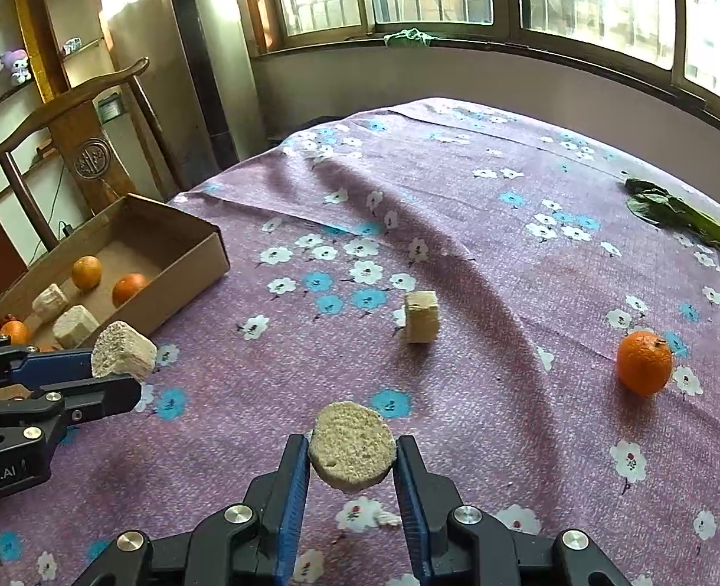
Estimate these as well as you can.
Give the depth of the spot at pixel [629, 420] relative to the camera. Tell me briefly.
It's roughly 14.8 cm from the lens.
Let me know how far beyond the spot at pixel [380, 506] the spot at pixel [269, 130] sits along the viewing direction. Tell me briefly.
By about 184.6 cm.
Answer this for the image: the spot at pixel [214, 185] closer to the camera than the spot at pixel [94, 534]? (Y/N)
N
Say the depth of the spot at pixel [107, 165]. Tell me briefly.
The camera is 66.2 cm from the spot at pixel [107, 165].
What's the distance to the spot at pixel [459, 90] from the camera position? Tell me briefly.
Somewhere near 115.9 cm.
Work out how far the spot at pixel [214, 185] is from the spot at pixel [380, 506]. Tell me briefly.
Around 38.8 cm, point to point.
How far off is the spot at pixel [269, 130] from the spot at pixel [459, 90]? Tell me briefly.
Around 123.1 cm, point to point.
